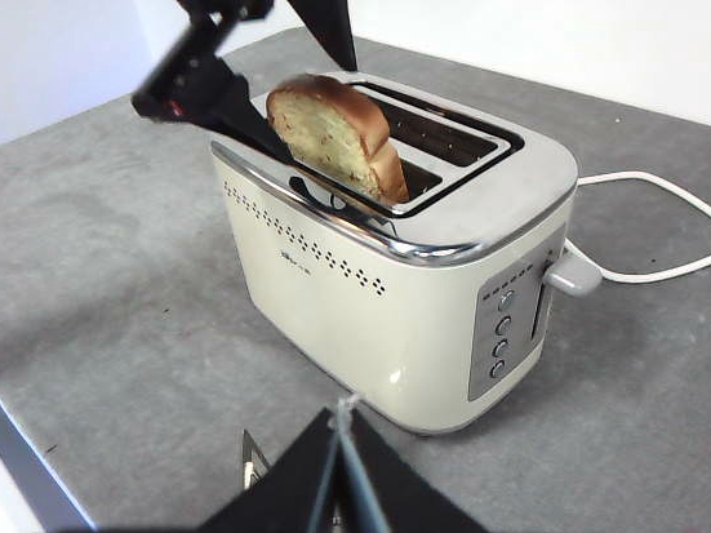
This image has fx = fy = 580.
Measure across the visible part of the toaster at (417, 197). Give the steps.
True size ≈ 22.4 cm
Endpoints: (299, 349), (483, 113)
Size in pixels = √((483 − 299)² + (349 − 113)²) = 299 px
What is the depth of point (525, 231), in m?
0.32
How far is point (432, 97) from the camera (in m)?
0.42
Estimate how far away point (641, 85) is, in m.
0.75
